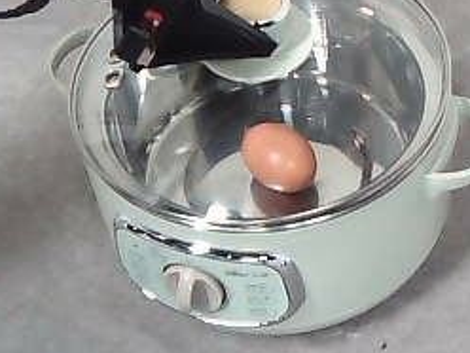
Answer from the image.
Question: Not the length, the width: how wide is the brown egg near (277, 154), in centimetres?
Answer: 4.8 centimetres.

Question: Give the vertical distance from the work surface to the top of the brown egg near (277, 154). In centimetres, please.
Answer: 9.1 centimetres.

